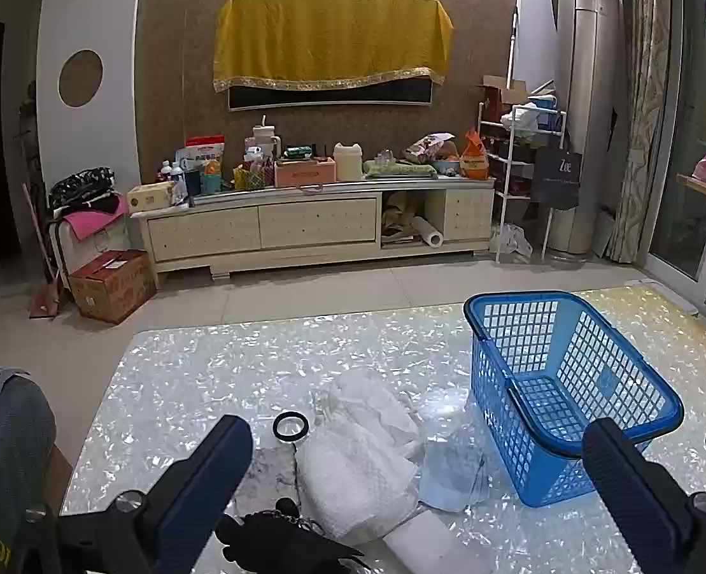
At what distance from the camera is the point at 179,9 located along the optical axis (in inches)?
59.15

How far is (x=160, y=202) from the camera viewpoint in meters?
1.57

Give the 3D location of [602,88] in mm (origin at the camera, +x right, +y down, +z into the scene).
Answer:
(1295, -1107, 1593)

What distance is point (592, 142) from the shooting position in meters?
1.74

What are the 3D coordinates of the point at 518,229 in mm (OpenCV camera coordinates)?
(923, -332, 2043)

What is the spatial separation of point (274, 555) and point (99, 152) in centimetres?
220.4

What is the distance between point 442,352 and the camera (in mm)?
604

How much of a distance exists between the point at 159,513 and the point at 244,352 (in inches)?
22.44

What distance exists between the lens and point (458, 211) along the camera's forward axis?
1.90 meters

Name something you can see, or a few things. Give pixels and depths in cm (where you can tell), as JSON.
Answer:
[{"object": "light blue cap", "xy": [452, 472], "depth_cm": 39.5}, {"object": "black ring", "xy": [290, 425]}, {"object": "shiny table", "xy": [216, 360], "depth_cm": 60.0}, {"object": "empty blue mesh basket", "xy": [568, 386]}]

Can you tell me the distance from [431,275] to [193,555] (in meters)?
1.82

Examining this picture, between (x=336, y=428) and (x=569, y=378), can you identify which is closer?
(x=336, y=428)

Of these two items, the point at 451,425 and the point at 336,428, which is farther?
the point at 451,425

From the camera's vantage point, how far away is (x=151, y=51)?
1581 millimetres

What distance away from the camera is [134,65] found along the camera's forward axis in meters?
1.59

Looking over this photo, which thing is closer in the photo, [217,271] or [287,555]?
[287,555]

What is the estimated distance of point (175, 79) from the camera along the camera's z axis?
168.0 centimetres

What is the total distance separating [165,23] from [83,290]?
1.38m
